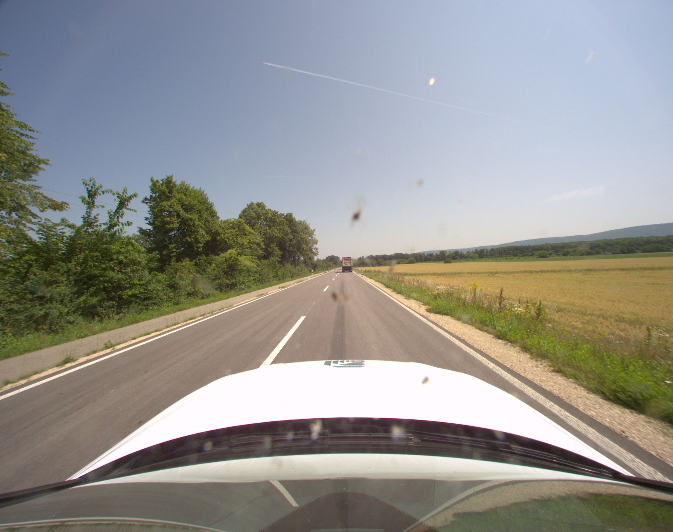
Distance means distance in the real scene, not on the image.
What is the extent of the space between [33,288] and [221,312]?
5.48 meters

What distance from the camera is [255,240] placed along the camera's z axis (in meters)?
35.2

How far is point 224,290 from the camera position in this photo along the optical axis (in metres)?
19.9

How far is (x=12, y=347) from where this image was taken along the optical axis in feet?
21.3

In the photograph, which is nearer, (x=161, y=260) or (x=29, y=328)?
(x=29, y=328)

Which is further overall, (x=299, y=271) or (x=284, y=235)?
(x=299, y=271)

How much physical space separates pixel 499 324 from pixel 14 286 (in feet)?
45.2

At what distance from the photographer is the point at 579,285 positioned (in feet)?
57.8

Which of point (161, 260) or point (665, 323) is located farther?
point (161, 260)

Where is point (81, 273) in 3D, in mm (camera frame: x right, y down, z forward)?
(-9617, 342, 9341)

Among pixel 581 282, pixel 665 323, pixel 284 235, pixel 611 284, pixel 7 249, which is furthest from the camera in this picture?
pixel 284 235

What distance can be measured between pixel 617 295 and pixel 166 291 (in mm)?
22073

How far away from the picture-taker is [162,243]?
21425 millimetres

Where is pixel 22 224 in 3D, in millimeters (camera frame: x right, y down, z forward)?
(-12475, -1552, 9865)

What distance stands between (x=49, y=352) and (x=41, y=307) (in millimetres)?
3202

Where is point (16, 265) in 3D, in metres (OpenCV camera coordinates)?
(-10.58, 0.02, 8.20)

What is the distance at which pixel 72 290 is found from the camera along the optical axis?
9013mm

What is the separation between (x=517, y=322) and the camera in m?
6.31

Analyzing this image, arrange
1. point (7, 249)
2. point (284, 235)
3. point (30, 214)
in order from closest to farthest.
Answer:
point (7, 249) → point (30, 214) → point (284, 235)

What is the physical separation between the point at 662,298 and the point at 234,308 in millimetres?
17684

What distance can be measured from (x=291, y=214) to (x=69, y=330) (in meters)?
47.9

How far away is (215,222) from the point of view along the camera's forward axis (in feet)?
81.1

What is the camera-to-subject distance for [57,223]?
9546 mm
